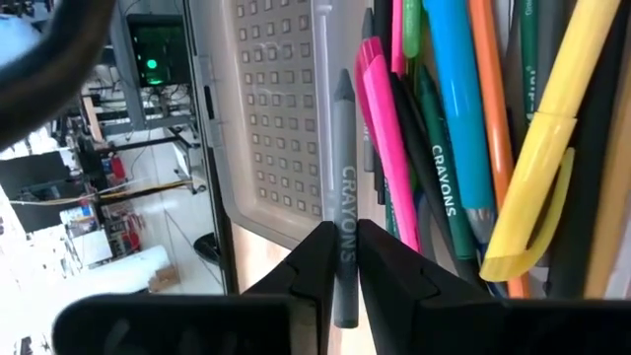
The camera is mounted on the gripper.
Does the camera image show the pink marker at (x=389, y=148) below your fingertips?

no

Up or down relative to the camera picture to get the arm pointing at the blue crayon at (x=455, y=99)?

up

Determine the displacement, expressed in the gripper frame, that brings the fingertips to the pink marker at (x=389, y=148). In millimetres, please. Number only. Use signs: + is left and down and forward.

(-23, -19, 48)

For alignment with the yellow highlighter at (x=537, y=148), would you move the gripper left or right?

right

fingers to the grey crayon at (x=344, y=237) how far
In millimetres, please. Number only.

10

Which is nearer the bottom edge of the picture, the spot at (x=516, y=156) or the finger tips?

the finger tips

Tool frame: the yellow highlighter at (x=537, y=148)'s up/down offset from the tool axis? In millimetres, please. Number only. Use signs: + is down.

-31

